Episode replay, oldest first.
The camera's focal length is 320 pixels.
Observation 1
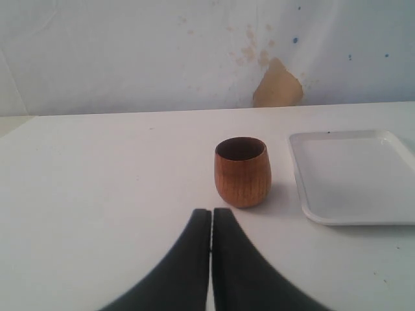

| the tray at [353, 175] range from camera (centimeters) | 45.6 |
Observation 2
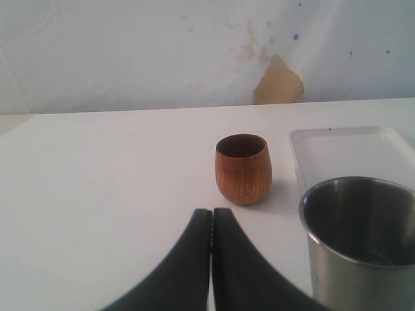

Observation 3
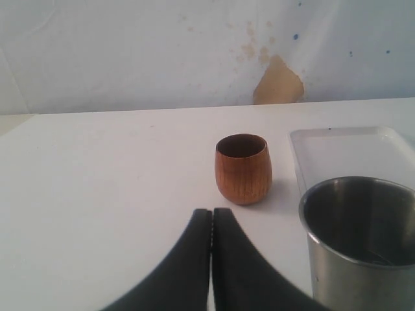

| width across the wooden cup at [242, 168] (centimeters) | 7.1 |
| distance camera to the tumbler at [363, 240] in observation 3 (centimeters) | 28.1 |
